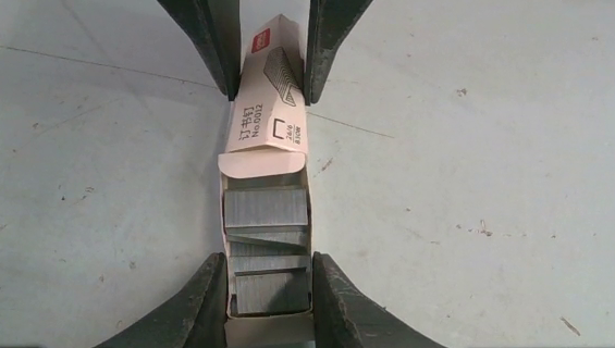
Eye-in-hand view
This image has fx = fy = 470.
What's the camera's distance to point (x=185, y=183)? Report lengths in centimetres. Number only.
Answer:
16.6
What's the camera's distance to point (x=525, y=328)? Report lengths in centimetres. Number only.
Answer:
14.9
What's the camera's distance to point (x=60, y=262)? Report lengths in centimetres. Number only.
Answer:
15.0
